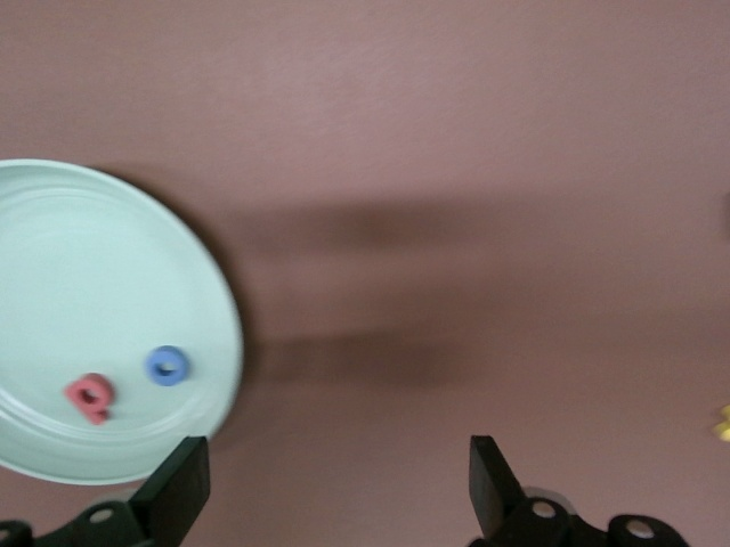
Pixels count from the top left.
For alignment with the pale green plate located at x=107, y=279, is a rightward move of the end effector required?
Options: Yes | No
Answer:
No
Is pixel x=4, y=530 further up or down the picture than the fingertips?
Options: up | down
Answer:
down
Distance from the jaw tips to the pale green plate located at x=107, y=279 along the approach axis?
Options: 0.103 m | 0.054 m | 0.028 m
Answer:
0.103 m
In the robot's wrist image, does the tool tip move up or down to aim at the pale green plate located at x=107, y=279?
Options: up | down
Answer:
up
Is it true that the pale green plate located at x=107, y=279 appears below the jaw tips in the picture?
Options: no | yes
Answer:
no
